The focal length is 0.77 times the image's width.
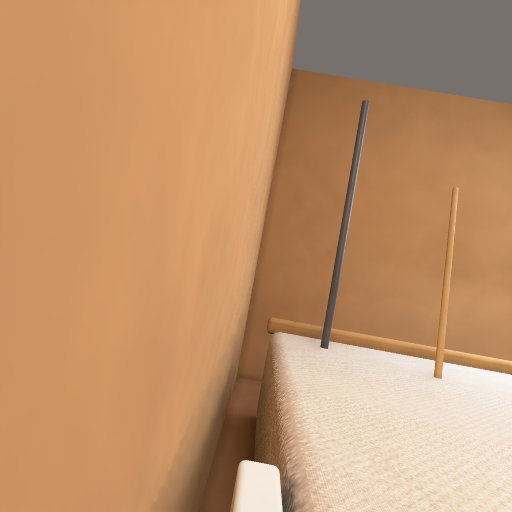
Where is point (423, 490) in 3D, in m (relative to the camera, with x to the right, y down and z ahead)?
(0.233, 0.326, 0.552)

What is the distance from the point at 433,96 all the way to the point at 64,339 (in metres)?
3.254

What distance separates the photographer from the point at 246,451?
1.618 metres

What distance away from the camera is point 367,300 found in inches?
109.66

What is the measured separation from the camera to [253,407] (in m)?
2.185

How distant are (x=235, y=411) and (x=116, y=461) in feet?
6.396

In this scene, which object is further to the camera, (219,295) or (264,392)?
(264,392)

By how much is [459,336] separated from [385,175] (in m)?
1.235

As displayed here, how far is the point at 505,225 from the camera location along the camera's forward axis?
9.180ft

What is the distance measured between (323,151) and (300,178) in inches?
10.11

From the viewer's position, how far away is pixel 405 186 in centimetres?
282.9

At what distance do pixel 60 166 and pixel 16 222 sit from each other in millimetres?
25

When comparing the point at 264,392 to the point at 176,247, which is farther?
the point at 264,392

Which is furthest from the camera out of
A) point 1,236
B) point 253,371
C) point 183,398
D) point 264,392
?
point 253,371

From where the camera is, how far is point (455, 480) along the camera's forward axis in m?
0.605

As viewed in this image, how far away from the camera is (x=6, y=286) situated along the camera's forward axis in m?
0.109

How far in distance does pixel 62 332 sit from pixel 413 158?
303.5 cm

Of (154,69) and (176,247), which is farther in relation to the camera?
(176,247)

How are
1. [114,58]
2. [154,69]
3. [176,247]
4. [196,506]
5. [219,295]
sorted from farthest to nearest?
1. [196,506]
2. [219,295]
3. [176,247]
4. [154,69]
5. [114,58]

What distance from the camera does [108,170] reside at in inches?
6.30

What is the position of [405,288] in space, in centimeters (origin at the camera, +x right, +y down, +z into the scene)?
(104.7, 22.8, 278.5)

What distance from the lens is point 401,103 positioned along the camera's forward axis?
286.6 centimetres

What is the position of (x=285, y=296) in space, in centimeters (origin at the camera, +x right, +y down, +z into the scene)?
(20.8, 28.5, 279.8)
